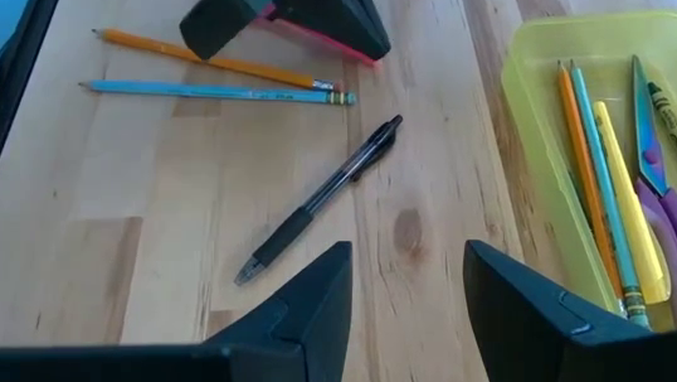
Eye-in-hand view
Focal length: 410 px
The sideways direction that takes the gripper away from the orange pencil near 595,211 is left.
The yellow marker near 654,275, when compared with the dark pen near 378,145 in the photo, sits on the right.
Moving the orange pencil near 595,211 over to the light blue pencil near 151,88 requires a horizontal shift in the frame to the left.
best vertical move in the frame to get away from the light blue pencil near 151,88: down
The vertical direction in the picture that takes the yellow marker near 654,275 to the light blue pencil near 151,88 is up.
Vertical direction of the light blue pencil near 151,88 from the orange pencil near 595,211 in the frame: up
